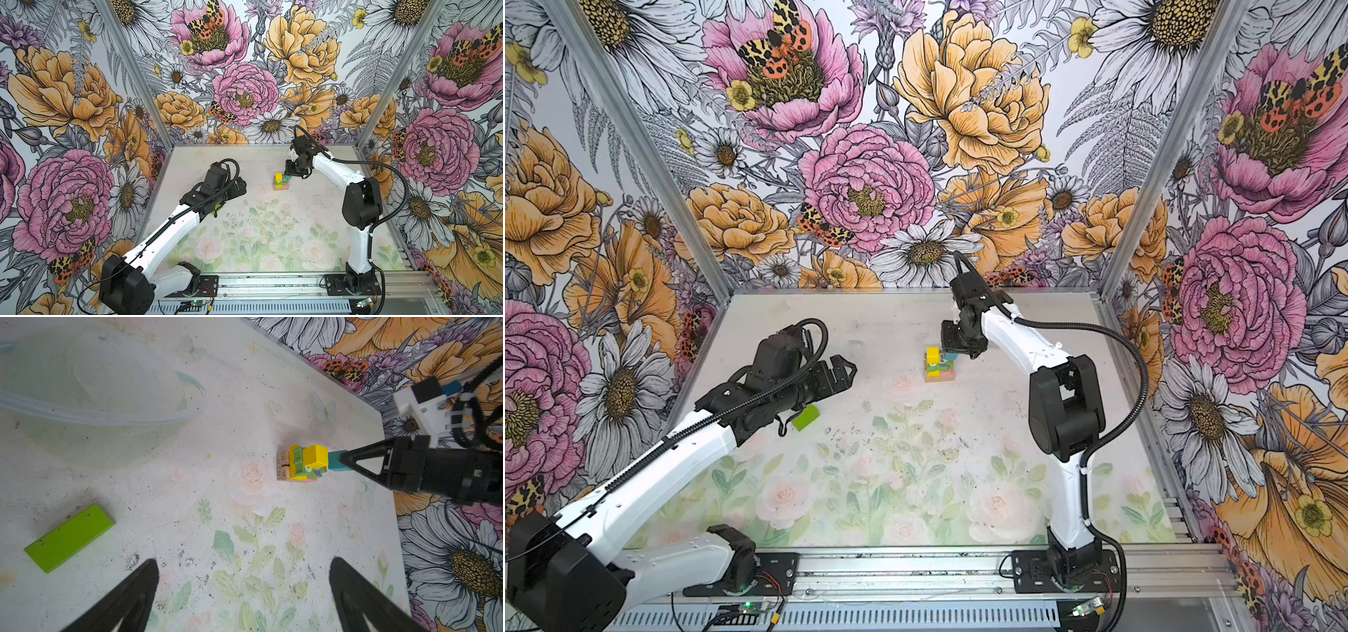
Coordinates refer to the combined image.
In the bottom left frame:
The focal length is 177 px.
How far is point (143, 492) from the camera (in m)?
0.239
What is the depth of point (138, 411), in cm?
25.6
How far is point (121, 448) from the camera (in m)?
0.237
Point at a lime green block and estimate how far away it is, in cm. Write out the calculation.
Pixel: (69, 537)
Opposite edges: (62, 523), (79, 550)
Span in pixels = √((79 - 62)² + (550 - 523)²) = 32 px
Real span ≈ 3.0 cm
Depth = focal length × real span / span in pixels = 177 × 3.0 / 32 = 16.6 cm
